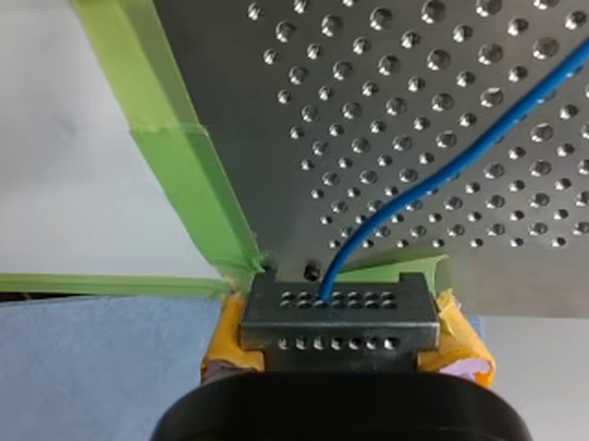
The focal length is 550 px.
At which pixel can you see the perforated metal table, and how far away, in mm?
[578, 212], 267 mm

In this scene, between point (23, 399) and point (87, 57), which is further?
point (23, 399)

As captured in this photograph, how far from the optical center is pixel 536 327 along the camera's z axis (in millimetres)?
471

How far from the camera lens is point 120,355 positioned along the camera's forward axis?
48.2cm

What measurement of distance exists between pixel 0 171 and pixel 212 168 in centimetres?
14.8

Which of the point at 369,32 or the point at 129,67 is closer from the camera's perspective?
the point at 369,32

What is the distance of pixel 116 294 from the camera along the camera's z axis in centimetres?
44.7

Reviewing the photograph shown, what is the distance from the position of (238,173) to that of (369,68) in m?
0.101

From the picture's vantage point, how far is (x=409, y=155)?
0.267 meters

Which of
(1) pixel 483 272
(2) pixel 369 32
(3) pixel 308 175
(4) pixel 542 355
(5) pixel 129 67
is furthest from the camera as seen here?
(4) pixel 542 355

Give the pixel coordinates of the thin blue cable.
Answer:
(488, 138)

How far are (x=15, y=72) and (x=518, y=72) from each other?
245 millimetres

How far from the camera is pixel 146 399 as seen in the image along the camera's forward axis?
50.6cm

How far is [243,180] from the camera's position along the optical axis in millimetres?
311

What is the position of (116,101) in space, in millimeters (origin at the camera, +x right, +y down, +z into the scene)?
(-90, -61, 292)

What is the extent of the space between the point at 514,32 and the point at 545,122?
0.045m

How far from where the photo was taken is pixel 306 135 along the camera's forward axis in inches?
10.83

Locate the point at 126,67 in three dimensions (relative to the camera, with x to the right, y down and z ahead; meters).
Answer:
(-0.080, -0.073, 0.274)

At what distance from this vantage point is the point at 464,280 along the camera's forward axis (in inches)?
12.82
